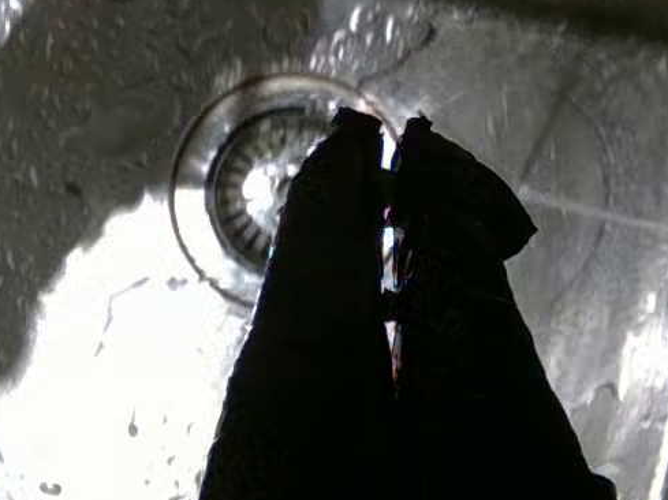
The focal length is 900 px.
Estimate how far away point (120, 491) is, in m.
0.44
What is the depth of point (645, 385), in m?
0.47
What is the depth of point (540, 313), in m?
0.46
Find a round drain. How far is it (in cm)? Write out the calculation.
Position in the image: (254, 134)
Opposite edges: (187, 258), (330, 80)
Size in the image = √((330 - 187)² + (258 - 80)²) = 228 px
True size ≈ 10.7 cm
Depth = focal length · true size / size in the image = 900 · 10.7 / 228 = 42.2 cm
